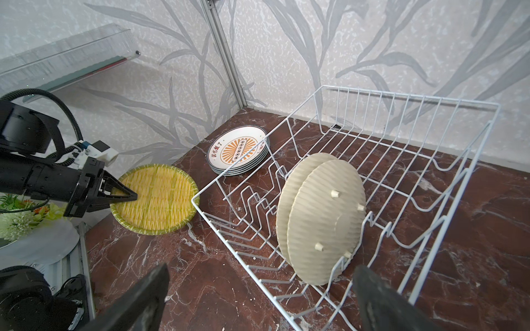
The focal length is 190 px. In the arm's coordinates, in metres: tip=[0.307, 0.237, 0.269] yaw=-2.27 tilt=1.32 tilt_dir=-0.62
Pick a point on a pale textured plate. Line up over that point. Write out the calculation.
Pale textured plate: at (326, 218)
Where the gripper would land: below the picture
Offset right in the picture ≈ 0.053 m
Offset up in the picture ≈ 0.109 m
Picture right, in the arm's axes = (cos(yaw), sin(yaw)) = (cos(-2.27), sin(-2.27)) = (-0.644, -0.765)
Picture up, in the arm's axes = (-sin(yaw), cos(yaw)) = (0.765, -0.644)
Move = offset right × picture right + offset up × picture up = 0.053 × (-0.644, -0.765) + 0.109 × (0.765, -0.644) = (0.049, -0.111) m
New position = tip + move = (0.307, 0.237) + (0.049, -0.111) = (0.356, 0.126) m
Length of the move = √(0.049² + (-0.111)²) = 0.121 m
Lined up before the move (within 0.02 m)? 0.121 ≥ 0.02, so no
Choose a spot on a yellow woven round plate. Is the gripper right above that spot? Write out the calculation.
Yellow woven round plate: at (163, 209)
Where the gripper would land: below the picture
Offset right in the picture ≈ -0.282 m
Offset up in the picture ≈ 0.217 m
Picture right, in the arm's axes = (cos(yaw), sin(yaw)) = (cos(-2.27), sin(-2.27)) = (-0.644, -0.765)
Picture up, in the arm's axes = (-sin(yaw), cos(yaw)) = (0.765, -0.644)
Move = offset right × picture right + offset up × picture up = -0.282 × (-0.644, -0.765) + 0.217 × (0.765, -0.644) = (0.348, 0.076) m
New position = tip + move = (0.307, 0.237) + (0.348, 0.076) = (0.655, 0.313) m
Length of the move = √(0.348² + 0.076²) = 0.356 m
Lined up (within 0.02 m)? 0.356 ≥ 0.02, so no
